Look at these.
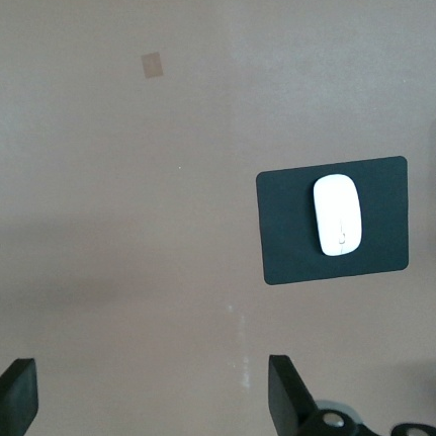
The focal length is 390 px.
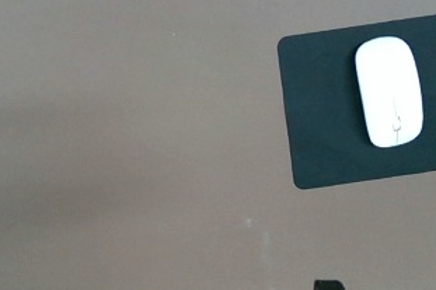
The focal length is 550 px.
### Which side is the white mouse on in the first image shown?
Right.

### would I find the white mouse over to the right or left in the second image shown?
Right.

